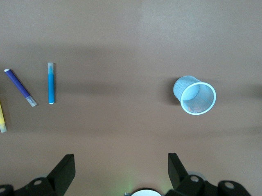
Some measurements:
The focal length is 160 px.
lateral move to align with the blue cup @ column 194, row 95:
21.2cm right
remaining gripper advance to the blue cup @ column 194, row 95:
33.5cm
